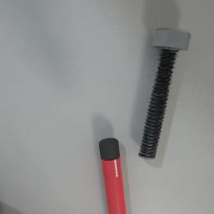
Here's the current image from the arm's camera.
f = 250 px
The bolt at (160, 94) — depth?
16.0 cm.
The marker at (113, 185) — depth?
16.9 cm.
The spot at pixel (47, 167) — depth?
17.8 cm.
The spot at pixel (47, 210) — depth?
18.4 cm.
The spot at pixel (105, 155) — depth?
16.6 cm.
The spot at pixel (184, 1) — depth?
16.6 cm.
